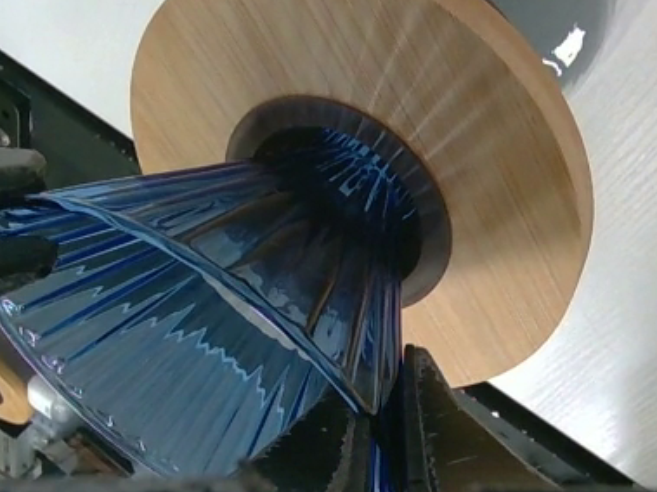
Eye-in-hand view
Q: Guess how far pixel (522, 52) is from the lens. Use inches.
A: 5.0 in.
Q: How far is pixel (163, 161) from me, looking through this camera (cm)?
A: 18.7 cm.
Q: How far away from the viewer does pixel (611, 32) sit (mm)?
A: 243 mm.
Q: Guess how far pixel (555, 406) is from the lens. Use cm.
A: 37.8 cm.
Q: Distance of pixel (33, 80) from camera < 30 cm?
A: No.
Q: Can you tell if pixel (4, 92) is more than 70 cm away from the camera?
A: No.
